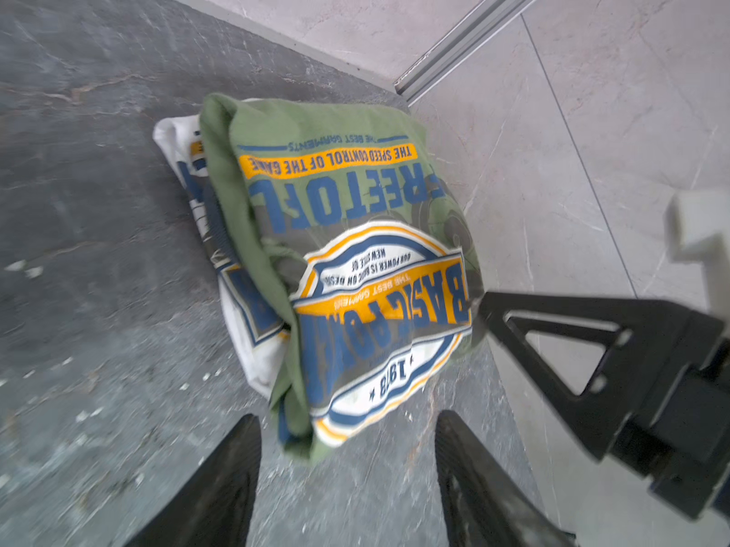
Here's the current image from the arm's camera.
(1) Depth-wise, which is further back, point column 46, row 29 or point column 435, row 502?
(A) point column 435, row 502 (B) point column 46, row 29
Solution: (A)
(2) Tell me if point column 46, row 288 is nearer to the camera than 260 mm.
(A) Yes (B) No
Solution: (A)
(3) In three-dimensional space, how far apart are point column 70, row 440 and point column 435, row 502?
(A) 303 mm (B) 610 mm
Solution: (A)
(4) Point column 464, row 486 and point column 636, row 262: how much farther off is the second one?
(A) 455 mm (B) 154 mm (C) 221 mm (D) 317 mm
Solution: (D)
